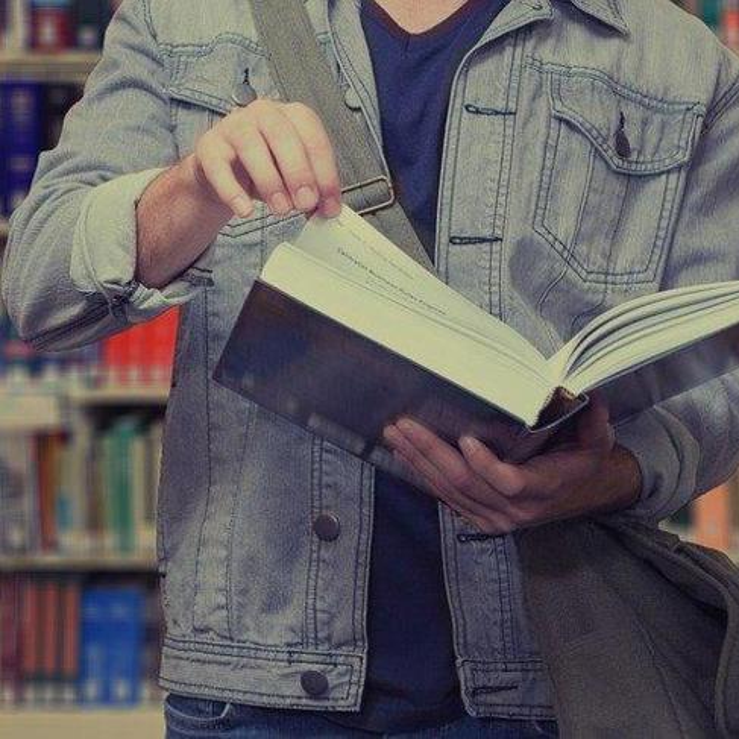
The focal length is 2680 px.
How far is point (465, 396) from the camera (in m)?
1.801
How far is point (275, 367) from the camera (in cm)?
184.1
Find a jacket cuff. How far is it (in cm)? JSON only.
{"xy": [119, 251], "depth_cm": 196.1}
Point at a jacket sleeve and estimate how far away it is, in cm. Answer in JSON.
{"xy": [712, 257], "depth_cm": 220.7}
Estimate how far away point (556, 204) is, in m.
2.150
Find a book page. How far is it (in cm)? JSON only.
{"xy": [410, 331], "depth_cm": 178.3}
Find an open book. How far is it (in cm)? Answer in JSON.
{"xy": [462, 358], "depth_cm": 180.0}
